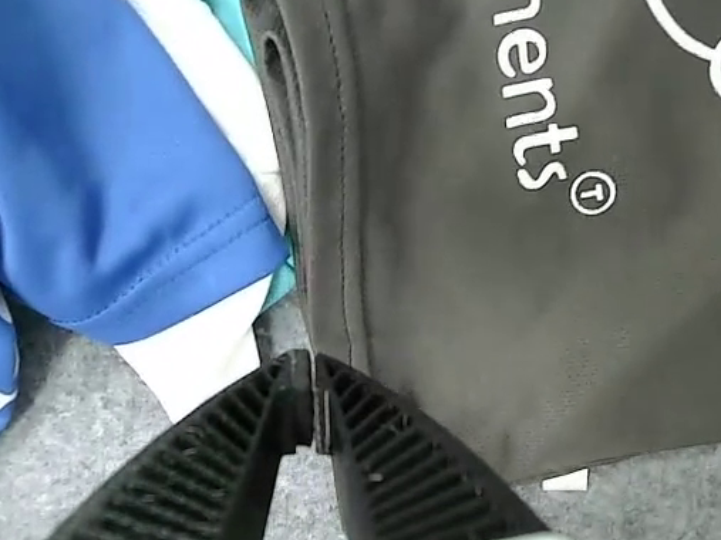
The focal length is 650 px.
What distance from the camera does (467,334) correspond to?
0.609 feet

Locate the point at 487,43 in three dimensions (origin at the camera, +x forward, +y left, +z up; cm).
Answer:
(16.7, -3.2, 5.8)

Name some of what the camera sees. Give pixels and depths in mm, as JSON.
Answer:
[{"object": "blue shirt", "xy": [68, 144], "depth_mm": 151}]

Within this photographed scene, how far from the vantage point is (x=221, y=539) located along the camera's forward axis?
0.271 ft

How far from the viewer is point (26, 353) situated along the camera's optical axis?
0.198 metres

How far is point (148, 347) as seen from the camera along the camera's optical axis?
7.23 inches

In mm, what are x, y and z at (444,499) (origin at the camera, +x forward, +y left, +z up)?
(88, -11, -31)

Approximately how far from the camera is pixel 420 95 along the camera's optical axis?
16.7 centimetres

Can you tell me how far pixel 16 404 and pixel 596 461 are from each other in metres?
0.179

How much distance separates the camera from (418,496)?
89 mm

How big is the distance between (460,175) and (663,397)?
3.50 inches

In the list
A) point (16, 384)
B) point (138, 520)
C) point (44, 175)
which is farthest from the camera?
point (16, 384)

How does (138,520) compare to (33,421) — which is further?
(33,421)

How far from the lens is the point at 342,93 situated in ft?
0.508

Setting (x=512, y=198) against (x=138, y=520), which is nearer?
(x=138, y=520)

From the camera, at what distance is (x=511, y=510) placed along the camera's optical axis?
0.086m

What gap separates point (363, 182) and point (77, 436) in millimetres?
122

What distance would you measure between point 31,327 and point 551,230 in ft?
0.515
